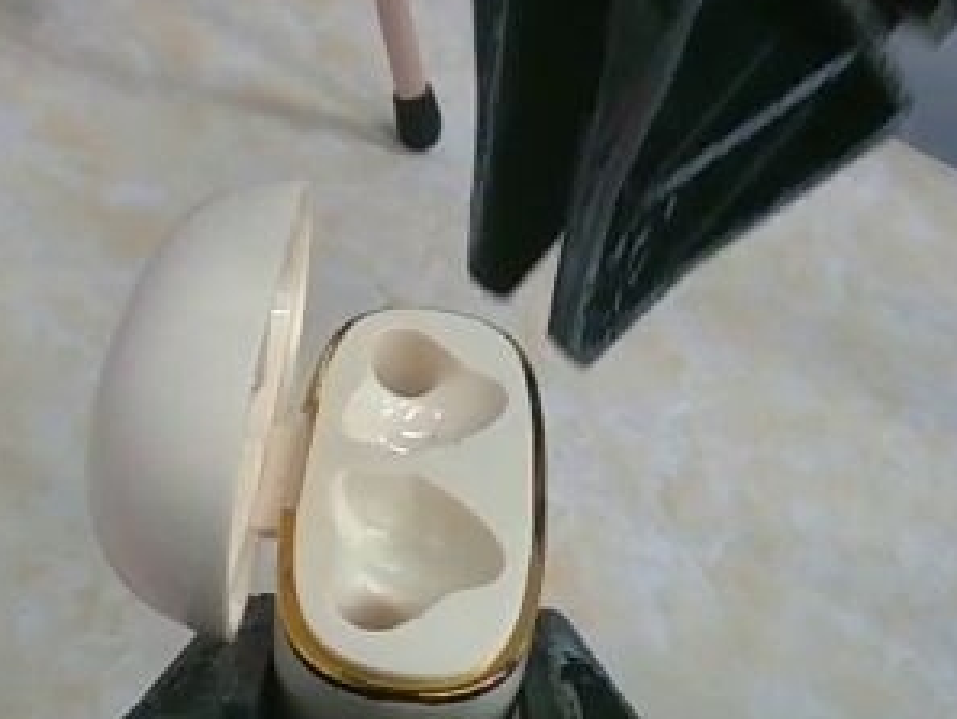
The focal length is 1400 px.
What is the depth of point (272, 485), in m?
0.118
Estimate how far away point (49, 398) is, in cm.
46.8
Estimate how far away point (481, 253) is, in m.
0.291
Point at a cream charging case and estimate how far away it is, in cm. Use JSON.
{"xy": [372, 462], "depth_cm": 11.9}
